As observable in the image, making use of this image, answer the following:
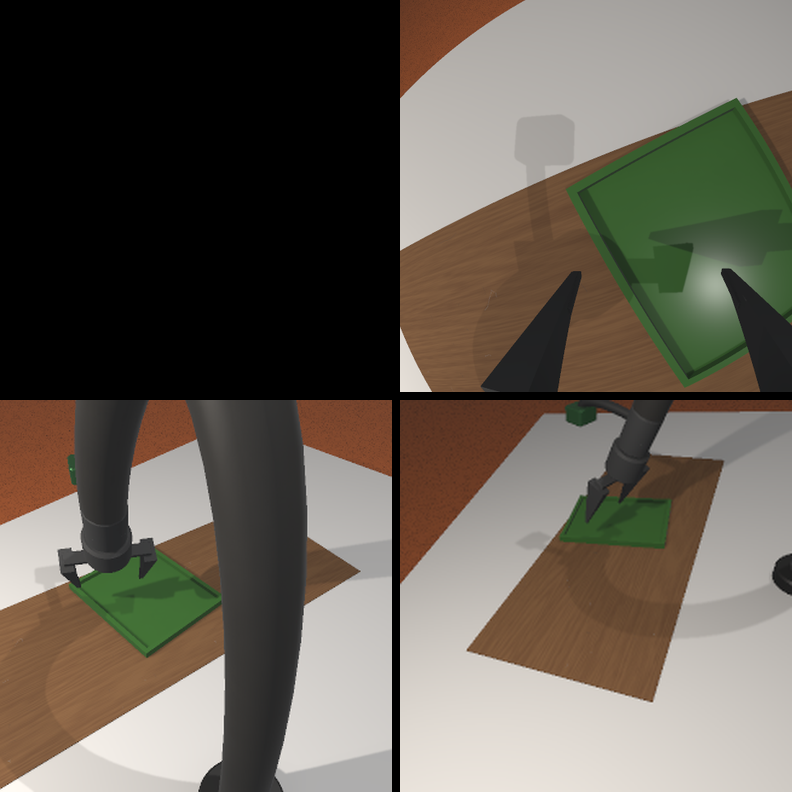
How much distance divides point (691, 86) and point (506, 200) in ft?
0.620

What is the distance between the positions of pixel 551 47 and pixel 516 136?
9.8 cm

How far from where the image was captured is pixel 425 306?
22.5 centimetres

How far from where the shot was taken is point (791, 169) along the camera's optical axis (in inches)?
6.92

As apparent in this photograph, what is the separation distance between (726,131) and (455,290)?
0.946ft

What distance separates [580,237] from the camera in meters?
0.202

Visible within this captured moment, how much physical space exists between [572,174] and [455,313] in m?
0.183

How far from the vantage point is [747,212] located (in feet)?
0.582

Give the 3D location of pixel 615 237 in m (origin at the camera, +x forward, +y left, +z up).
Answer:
(0.194, -0.014, -0.032)

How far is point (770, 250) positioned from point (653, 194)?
108 millimetres

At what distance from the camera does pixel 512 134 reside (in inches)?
8.84

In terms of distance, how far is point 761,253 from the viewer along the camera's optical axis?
0.172m

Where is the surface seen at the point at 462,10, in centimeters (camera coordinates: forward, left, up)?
(119.0, 89.6, 114.0)

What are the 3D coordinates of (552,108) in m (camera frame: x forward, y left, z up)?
(0.220, 0.040, 0.078)

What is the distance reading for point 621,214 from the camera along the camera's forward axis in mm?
195

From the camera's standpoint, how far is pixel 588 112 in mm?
214

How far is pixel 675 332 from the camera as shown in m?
0.178
